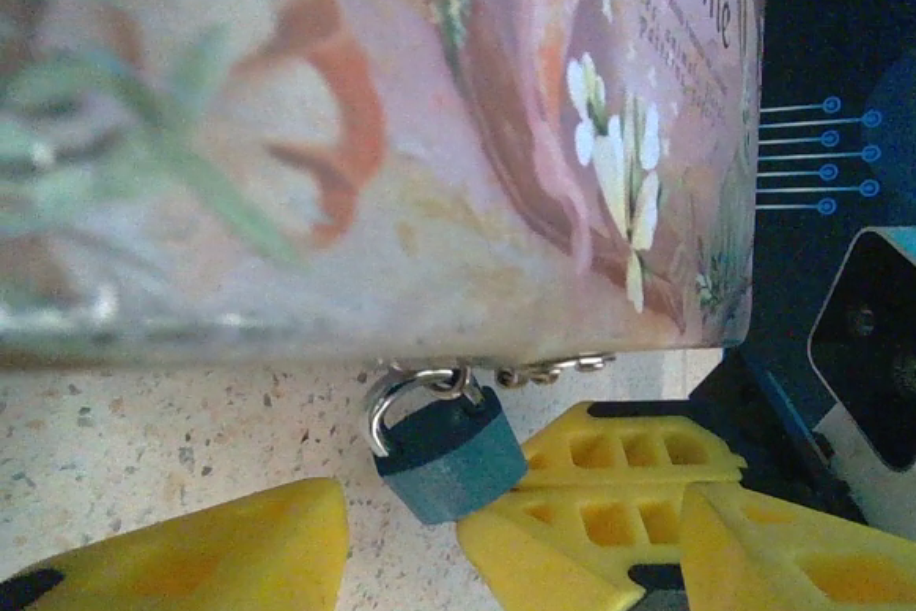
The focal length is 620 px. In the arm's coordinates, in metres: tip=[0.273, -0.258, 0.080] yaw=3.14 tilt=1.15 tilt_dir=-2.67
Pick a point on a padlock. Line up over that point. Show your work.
Padlock: at (449, 454)
Going straight down, the gripper lands at: (213, 447)
Gap right in the image ≈ 0.011 m
Gap up in the image ≈ 0.003 m
Image right, in the arm's axes = (cos(yaw), sin(yaw)) = (cos(3.14), sin(3.14)) = (-1.000, 0.002)
Image up, in the arm's axes = (-sin(yaw), cos(yaw)) = (-0.002, -1.000)
Move = gap right × image right + gap up × image up = 0.011 × (-1.000, 0.002) + 0.003 × (-0.002, -1.000) = (-0.011, -0.003) m
Goal = tip + move = (0.273, -0.258) + (-0.011, -0.003) = (0.262, -0.261) m
Distance to move = √((-0.011)² + (-0.003)²) = 0.011 m
Already lined up (within 0.02 m)? 0.011 < 0.02, so yes
